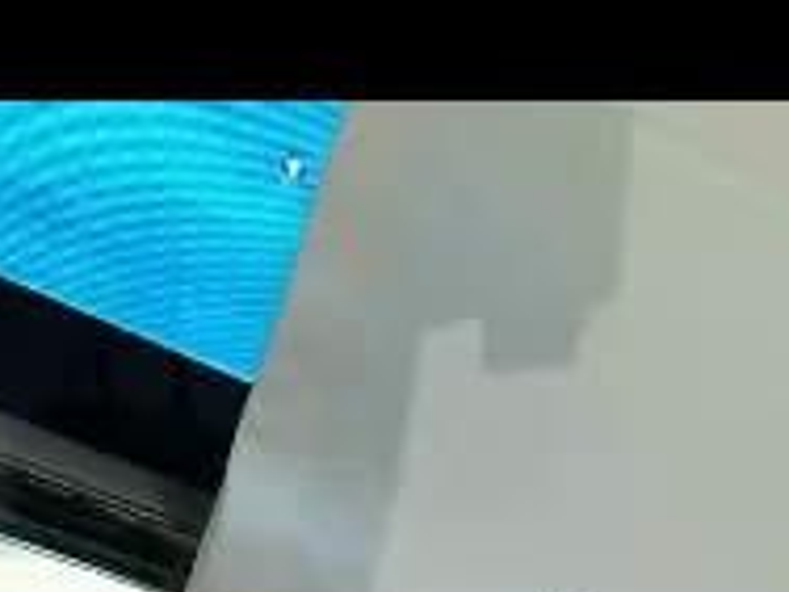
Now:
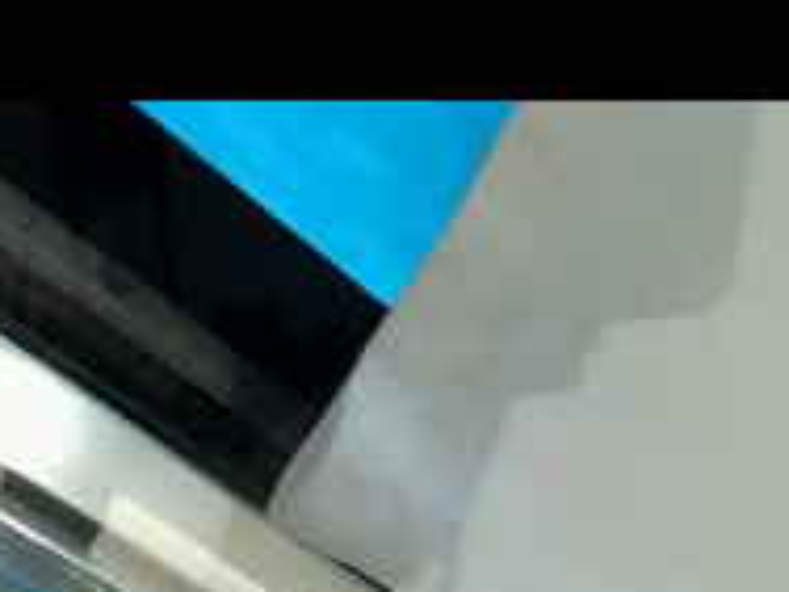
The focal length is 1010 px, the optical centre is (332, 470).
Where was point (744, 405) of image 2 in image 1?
[609, 388]
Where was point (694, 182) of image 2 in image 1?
[491, 212]
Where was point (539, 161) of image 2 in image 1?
[347, 234]
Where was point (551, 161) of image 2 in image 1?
[358, 231]
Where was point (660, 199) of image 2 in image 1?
[466, 235]
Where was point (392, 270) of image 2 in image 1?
[248, 361]
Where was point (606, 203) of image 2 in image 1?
[418, 252]
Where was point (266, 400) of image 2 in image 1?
[175, 500]
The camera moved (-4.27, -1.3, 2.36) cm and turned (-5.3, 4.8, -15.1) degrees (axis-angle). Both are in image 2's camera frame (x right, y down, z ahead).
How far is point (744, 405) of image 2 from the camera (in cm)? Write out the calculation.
Same point in image 1: (609, 388)
Lens distortion: small
Corrected for the turn = (609, 388) rotated by (5.3, -4.8, 15.1) degrees = (546, 360)
Disparity in x = 546 - 744 = -198 px
Pixels from centre = 546 - 332 = 214 px
Depth = (focal length * move right - pixels from centre * move ahead) / disparity = (1010 * (-4.27) - 214 * 2.36) / (-198) = (-4312.7 - 505.04) / (-198) = -4817.74 / (-198) = 24.3 cm
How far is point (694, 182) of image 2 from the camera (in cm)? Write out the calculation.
Same point in image 1: (491, 212)
Lens distortion: small
Corrected for the turn = (491, 212) rotated by (5.3, -4.8, 15.1) degrees = (484, 155)
Disparity in x = 484 - 694 = -210 px
Pixels from centre = 484 - 332 = 152 px
Depth = (focal length * move right - pixels from centre * move ahead) / disparity = (1010 * (-4.27) - 152 * 2.36) / (-210) = (-4312.7 - 358.72) / (-210) = -4671.42 / (-210) = 22.2 cm
